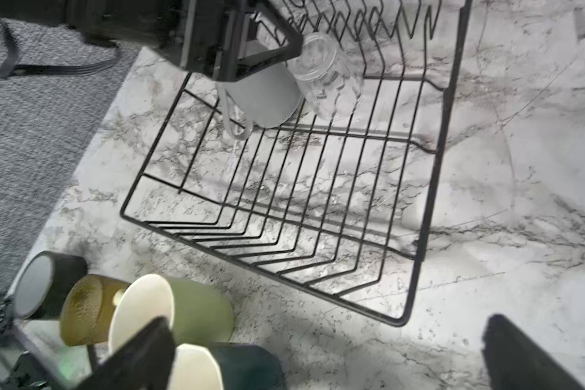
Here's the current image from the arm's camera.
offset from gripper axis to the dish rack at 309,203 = left by 0.027 m; down by 0.148 m
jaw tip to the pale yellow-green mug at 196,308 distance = 0.292 m
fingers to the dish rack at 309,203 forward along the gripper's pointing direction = 0.278 m
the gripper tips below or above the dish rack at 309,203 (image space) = below
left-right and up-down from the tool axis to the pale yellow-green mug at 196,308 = left by 0.137 m; down by 0.194 m
